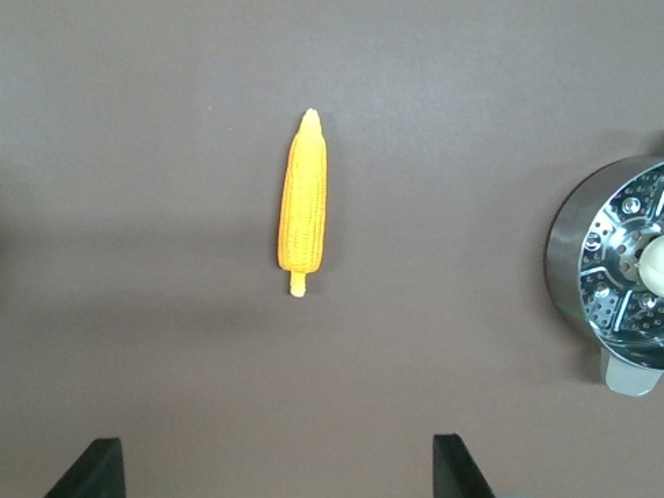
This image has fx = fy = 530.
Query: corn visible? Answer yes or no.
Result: Yes
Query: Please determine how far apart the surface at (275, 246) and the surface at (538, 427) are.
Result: 41.0 cm
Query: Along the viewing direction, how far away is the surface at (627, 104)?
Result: 60.9 cm
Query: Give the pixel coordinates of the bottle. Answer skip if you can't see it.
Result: skip
